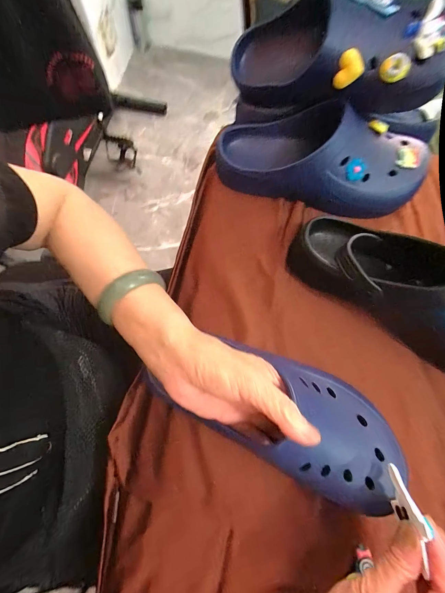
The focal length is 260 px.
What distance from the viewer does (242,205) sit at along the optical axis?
385mm

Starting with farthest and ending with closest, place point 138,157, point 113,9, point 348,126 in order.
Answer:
point 113,9 > point 138,157 > point 348,126

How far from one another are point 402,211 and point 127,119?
1284 mm

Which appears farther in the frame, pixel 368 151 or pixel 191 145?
pixel 191 145

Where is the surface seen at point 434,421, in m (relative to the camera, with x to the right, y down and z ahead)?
(0.229, 0.135, 0.285)

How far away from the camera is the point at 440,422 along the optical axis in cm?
28.5

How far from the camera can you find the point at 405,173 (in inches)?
14.01

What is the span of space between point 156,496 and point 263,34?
566mm

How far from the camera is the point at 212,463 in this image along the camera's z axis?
268 millimetres

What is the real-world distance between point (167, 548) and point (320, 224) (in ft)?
1.242

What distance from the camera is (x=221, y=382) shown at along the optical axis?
0.619 feet

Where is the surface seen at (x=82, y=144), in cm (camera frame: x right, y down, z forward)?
(-54.1, -59.0, 102.5)

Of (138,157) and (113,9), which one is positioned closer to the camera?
(138,157)

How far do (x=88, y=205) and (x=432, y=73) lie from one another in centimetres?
38.9

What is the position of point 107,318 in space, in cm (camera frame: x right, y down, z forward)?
(-10.3, 2.0, 23.7)

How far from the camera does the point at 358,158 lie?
33.7cm

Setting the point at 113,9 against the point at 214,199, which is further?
the point at 113,9

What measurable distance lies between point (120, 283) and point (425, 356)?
34.5cm

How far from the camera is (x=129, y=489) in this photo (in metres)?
0.260

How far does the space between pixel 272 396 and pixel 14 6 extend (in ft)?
2.562

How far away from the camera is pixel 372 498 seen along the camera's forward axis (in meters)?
0.225

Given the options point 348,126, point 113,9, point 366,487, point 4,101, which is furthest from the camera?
point 113,9

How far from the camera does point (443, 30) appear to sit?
27.6cm
